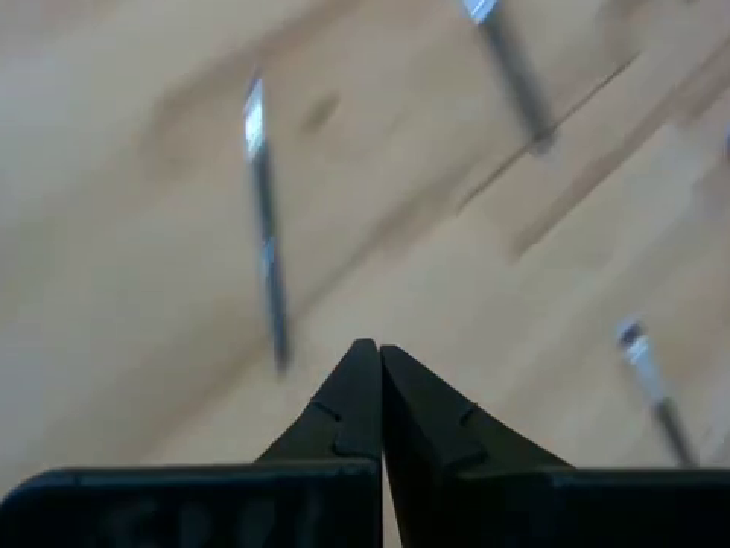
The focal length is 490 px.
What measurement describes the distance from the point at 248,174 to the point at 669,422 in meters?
0.289

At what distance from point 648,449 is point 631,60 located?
0.787 ft

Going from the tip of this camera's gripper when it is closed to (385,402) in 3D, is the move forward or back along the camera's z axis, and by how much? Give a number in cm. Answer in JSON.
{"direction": "back", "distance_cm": 2.6}

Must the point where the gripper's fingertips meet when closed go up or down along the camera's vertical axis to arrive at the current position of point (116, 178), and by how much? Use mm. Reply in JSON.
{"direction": "up", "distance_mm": 63}

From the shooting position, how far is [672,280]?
0.316m

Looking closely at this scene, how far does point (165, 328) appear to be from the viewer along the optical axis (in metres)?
0.220

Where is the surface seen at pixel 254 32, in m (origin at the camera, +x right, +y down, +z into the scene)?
(-0.055, -0.119, 0.241)

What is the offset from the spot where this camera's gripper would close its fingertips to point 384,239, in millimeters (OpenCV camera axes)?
(5, -38, 147)

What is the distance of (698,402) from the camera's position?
0.316 m

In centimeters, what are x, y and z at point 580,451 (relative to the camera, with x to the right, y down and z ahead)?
(12.3, 10.2, 28.7)

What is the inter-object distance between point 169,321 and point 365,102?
0.148 meters

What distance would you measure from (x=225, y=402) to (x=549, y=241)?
19.8 centimetres

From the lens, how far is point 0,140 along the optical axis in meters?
0.203

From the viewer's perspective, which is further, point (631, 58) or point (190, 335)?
point (631, 58)

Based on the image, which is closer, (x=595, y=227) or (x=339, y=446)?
(x=339, y=446)

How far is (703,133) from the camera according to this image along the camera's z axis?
0.331 metres

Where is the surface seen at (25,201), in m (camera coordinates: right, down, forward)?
(-0.147, -0.031, 0.204)

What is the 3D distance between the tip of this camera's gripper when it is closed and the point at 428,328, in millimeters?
154

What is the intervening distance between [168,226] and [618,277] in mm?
257

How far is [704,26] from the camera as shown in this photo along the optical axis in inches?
13.28

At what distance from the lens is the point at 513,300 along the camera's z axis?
279 mm

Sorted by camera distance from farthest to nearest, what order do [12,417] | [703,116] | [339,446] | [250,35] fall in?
[703,116]
[250,35]
[12,417]
[339,446]

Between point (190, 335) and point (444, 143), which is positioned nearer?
point (190, 335)

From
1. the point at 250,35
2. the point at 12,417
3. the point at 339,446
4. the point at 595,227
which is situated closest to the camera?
the point at 339,446

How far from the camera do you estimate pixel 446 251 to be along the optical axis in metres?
0.267

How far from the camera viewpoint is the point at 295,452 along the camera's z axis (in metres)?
0.060

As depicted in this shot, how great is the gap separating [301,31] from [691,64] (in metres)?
0.259
